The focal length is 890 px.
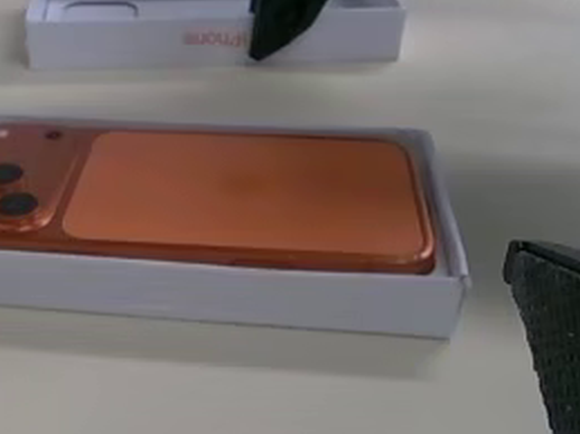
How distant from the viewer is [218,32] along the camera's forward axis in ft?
1.329

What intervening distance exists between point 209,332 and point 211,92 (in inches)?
6.32

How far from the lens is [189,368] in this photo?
0.239m

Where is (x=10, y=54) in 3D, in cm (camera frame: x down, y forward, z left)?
(-7.9, 41.0, 13.5)

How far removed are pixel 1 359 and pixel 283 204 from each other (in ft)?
0.318

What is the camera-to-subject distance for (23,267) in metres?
0.247

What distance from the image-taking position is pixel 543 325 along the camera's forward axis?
0.333 ft

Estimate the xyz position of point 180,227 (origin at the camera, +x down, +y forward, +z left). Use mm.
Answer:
(3, 261, 33)

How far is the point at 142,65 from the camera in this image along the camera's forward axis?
1.332 feet

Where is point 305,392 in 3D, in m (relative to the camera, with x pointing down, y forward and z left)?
(0.046, 0.235, -0.003)

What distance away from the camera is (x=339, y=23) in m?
0.410

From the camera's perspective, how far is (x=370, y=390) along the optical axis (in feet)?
0.780

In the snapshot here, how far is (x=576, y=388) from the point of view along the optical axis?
3.74 inches

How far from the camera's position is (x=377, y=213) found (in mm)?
275
